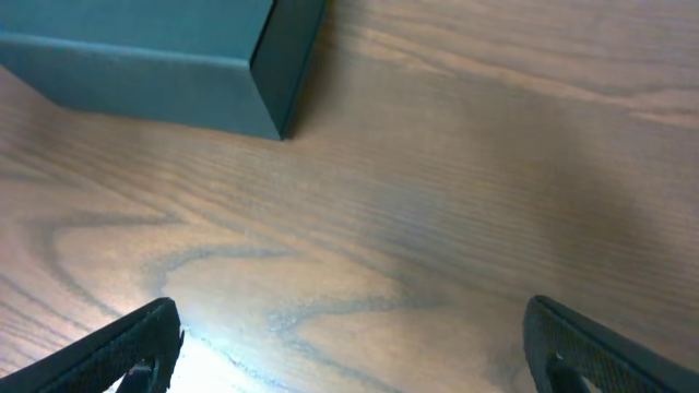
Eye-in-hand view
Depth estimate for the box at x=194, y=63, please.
19.9 cm
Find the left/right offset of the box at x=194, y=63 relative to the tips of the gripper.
Left: 8.6 cm
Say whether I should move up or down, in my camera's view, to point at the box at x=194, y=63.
Up
